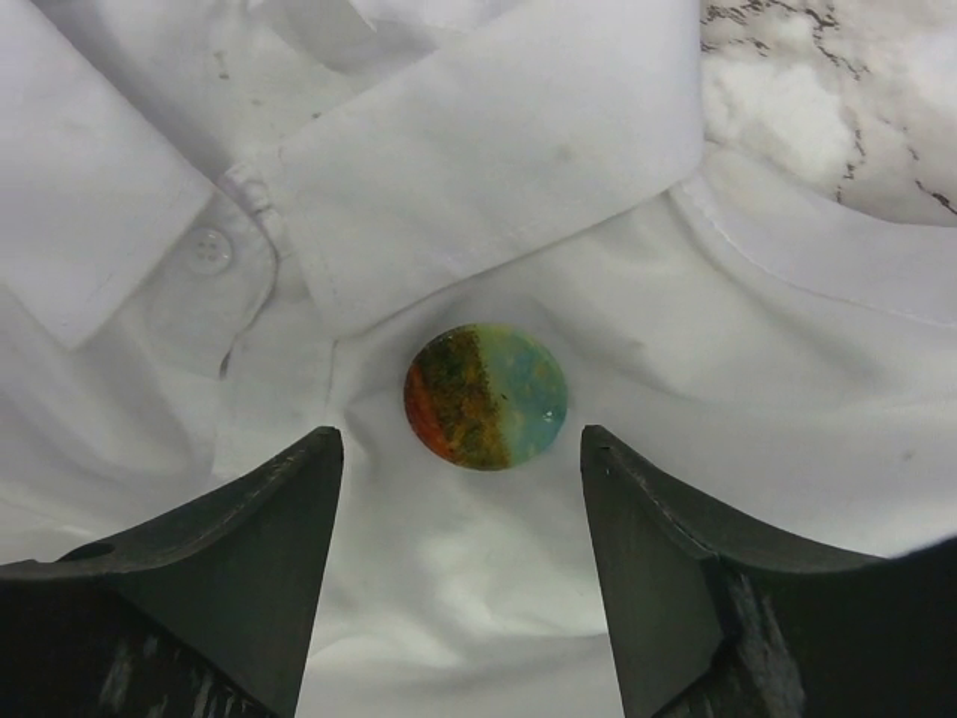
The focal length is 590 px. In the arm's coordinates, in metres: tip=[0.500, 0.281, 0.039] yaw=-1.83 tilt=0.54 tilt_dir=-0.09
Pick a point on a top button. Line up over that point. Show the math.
Top button: pixel (207, 246)
Going straight down, the gripper lands at: (464, 419)
Offset right in the image ≈ -0.067 m
Offset up in the image ≈ 0.046 m
Image right, in the arm's axes = (cos(yaw), sin(yaw)) = (cos(-1.83), sin(-1.83)) = (-0.256, -0.967)
Image up, in the arm's axes = (-sin(yaw), cos(yaw)) = (0.967, -0.256)
Move = offset right × image right + offset up × image up = -0.067 × (-0.256, -0.967) + 0.046 × (0.967, -0.256) = (0.062, 0.053) m
Goal = tip + move = (0.500, 0.281) + (0.062, 0.053) = (0.562, 0.334) m
Distance to move = √(0.062² + 0.053²) = 0.082 m
Lined up to begin with (within 0.02 m)? 0.082 ≥ 0.02, so no
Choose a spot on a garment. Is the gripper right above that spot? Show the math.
Garment: pixel (467, 163)
Going straight down, the gripper lands at: (464, 419)
Offset right in the image ≈ 0.002 m
Offset up in the image ≈ 0.067 m
Image right, in the arm's axes = (cos(yaw), sin(yaw)) = (cos(-1.83), sin(-1.83)) = (-0.256, -0.967)
Image up, in the arm's axes = (-sin(yaw), cos(yaw)) = (0.967, -0.256)
Move = offset right × image right + offset up × image up = 0.002 × (-0.256, -0.967) + 0.067 × (0.967, -0.256) = (0.064, -0.019) m
Goal = tip + move = (0.500, 0.281) + (0.064, -0.019) = (0.564, 0.262) m
Distance to move = √(0.064² + (-0.019)²) = 0.067 m
Lined up (within 0.02 m)? 0.067 ≥ 0.02, so no
